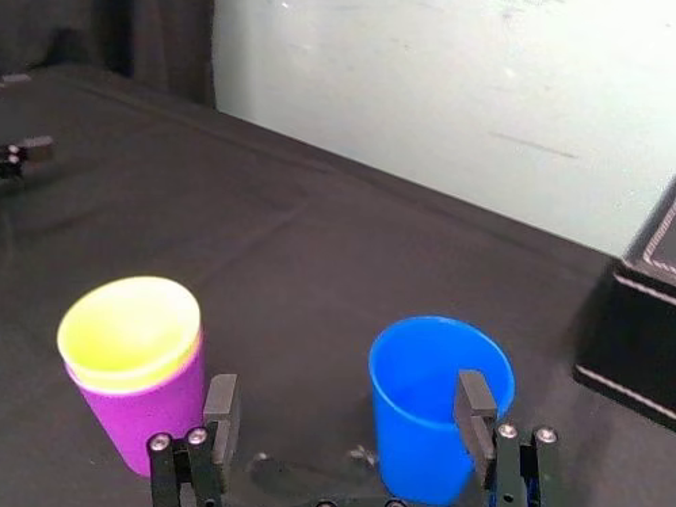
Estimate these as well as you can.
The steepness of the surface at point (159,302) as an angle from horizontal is 75 degrees.
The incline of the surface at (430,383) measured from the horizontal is 86 degrees.
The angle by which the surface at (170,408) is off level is 84 degrees.
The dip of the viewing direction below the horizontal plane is 38 degrees.
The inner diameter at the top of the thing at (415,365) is 6cm.
